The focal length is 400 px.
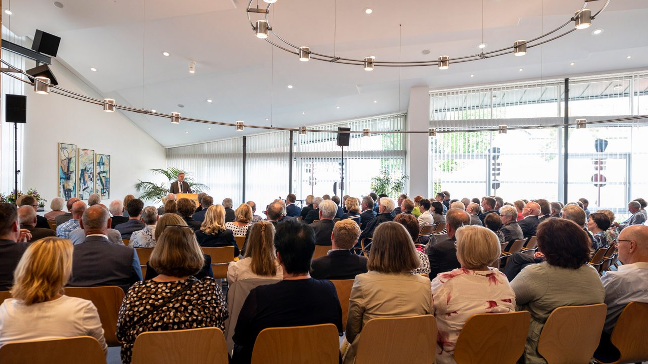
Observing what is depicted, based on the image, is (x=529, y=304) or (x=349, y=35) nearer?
(x=529, y=304)

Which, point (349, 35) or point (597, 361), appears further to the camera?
point (349, 35)

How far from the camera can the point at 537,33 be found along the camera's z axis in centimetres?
948

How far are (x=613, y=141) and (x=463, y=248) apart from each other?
13.5 meters

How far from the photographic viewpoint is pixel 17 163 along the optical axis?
32.4ft

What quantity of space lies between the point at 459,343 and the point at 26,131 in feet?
38.5

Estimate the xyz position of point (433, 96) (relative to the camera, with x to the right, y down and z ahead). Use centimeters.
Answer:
(386, -300, 1409)

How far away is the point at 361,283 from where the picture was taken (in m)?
2.22

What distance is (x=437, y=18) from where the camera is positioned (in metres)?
8.00

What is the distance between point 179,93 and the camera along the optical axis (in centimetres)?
1198

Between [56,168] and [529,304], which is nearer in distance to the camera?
[529,304]

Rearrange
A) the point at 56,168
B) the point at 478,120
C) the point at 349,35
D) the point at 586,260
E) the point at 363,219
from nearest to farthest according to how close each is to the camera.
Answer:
the point at 586,260
the point at 363,219
the point at 349,35
the point at 56,168
the point at 478,120

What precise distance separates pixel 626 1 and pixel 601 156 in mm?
6566

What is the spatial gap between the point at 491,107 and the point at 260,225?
42.1 feet

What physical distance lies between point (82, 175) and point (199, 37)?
245 inches

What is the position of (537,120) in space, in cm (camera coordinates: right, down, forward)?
(709, -204, 1331)

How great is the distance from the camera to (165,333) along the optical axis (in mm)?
1756

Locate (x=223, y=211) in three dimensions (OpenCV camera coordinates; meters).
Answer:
(-1.07, 0.31, 4.27)

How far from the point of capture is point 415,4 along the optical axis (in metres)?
7.45

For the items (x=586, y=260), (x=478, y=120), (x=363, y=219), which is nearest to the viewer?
(x=586, y=260)

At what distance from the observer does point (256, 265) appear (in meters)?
2.61

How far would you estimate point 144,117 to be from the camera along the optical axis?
1392 cm

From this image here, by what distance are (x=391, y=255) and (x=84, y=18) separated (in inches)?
351
